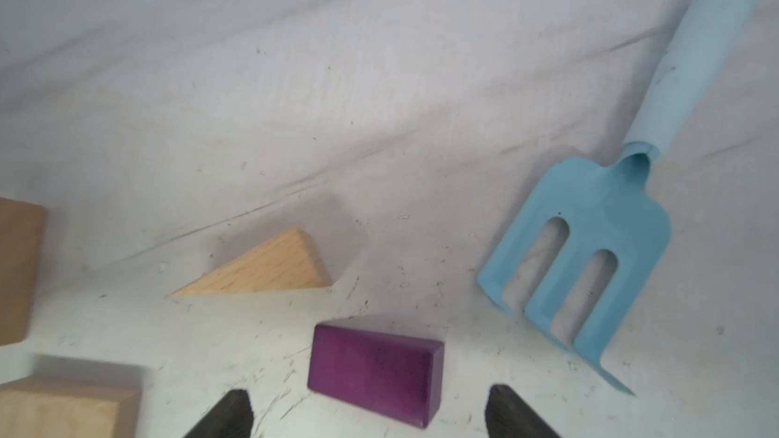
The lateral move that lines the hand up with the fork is 102mm to the right.
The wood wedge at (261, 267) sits 148mm from the camera.
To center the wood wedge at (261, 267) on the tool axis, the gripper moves 50mm to the left and 6mm up.
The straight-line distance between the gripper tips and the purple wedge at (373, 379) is 46mm.
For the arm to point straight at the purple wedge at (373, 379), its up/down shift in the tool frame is 31mm down.
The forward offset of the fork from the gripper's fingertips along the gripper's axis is 70mm.
